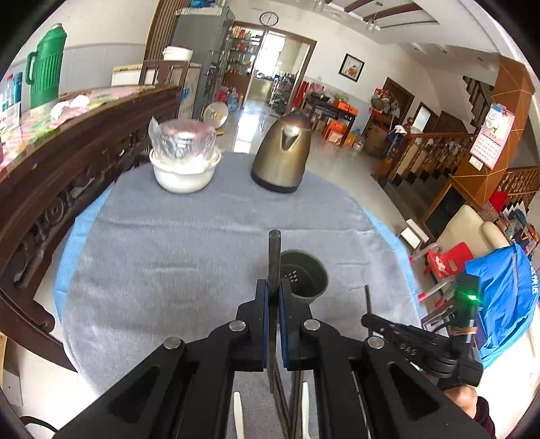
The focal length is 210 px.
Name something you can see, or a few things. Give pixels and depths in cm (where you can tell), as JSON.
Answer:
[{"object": "bronze kettle", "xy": [282, 152], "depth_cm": 56.1}, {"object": "round grey-clothed table", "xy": [169, 257], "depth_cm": 34.5}, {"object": "carved dark wooden rail", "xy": [51, 189]}, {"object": "dark round holder cup", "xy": [305, 279], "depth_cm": 31.0}, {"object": "flat dark utensil handle", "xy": [274, 253]}]

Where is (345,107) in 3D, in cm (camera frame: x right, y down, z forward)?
(149.7, -240.8, 330.6)

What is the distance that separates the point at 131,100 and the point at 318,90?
14.074 ft

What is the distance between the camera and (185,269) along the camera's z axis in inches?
13.40

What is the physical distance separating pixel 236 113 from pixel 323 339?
4110 millimetres

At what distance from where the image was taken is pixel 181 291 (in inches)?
12.14

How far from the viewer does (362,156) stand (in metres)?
3.80

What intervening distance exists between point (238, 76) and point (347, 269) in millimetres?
4541

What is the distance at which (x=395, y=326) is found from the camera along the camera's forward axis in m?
0.19

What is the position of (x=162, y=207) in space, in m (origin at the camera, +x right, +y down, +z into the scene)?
(-0.241, -0.055, 0.425)

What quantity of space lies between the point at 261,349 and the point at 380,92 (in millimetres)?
5370

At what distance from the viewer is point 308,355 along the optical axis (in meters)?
0.07

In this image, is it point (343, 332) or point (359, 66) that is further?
point (359, 66)

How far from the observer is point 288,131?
53.1 cm

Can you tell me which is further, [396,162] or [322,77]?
[322,77]

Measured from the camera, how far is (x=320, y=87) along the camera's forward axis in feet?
11.42

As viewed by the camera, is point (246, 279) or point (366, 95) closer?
point (246, 279)

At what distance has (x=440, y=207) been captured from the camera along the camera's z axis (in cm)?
177.0
